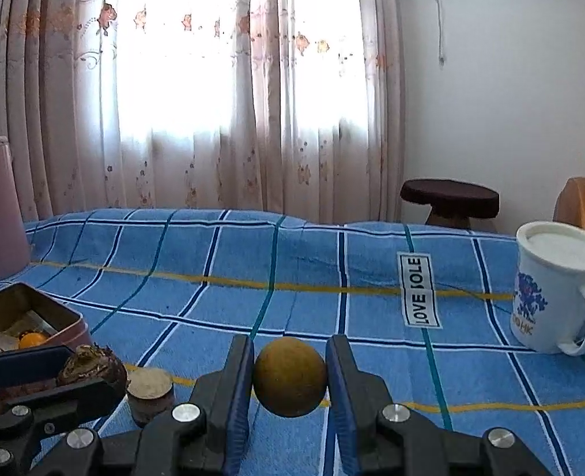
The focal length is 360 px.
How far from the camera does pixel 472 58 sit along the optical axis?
1.966 meters

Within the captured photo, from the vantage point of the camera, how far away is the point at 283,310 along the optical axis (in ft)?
1.115

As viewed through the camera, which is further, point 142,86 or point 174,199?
point 174,199

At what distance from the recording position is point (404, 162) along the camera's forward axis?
2496 mm

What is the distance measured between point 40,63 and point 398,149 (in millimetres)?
2147

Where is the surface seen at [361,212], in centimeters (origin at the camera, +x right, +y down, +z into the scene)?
(43.4, -16.0, 219.5)

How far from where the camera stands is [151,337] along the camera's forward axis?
29.4cm

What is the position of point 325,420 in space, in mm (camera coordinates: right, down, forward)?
(21, 116, 204)

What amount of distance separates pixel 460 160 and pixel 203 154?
1.760 meters

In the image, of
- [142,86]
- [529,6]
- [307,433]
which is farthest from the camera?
[529,6]

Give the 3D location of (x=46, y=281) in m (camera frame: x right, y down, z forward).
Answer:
(-0.337, 0.057, 0.399)

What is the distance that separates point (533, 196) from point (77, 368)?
97.58 inches

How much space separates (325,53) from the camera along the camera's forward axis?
1749 mm

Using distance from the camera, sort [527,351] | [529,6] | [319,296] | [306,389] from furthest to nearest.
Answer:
1. [529,6]
2. [319,296]
3. [527,351]
4. [306,389]

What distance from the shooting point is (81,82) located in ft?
3.079

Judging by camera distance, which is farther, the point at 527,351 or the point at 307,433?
the point at 527,351

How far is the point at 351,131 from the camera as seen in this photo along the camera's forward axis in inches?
80.95

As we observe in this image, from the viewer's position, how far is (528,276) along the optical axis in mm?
252

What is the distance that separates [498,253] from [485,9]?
2388 millimetres

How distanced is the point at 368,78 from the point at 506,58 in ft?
3.230

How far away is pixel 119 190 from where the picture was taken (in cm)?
111.2

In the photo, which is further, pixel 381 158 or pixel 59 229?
pixel 381 158

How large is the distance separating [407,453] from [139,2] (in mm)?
1419
